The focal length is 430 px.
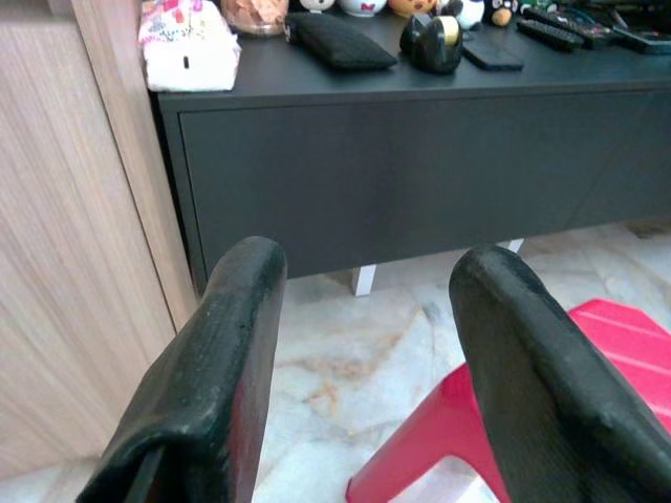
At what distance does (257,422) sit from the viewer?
0.076 m

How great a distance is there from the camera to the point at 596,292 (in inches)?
46.08

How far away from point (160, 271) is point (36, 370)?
0.673 ft

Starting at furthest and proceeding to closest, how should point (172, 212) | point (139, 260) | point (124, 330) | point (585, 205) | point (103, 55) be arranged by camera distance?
point (585, 205)
point (172, 212)
point (124, 330)
point (139, 260)
point (103, 55)

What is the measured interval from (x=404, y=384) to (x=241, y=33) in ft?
2.429

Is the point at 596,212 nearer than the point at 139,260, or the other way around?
the point at 139,260

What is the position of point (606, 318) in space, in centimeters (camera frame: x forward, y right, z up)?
(50.1, 31.9, -7.9)

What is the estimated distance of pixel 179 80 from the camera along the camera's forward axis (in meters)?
0.487

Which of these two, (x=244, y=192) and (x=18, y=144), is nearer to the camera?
(x=18, y=144)

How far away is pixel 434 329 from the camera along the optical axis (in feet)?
3.373

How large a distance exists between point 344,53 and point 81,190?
1.324 ft

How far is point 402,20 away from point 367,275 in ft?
1.783

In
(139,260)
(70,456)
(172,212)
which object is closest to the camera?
(139,260)

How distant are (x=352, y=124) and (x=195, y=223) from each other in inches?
10.58

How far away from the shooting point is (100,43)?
0.287 m

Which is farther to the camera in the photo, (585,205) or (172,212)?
(585,205)

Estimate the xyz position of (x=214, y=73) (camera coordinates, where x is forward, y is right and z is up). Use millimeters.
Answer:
(496, -144, 208)

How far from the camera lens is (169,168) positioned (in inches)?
21.90

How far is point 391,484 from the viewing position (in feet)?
1.926

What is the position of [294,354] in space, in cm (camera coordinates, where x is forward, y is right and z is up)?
(93.3, -9.6, -22.7)

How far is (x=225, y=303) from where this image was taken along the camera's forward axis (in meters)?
0.072

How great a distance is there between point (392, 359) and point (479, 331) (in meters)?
0.896

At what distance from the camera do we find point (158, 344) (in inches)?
20.49
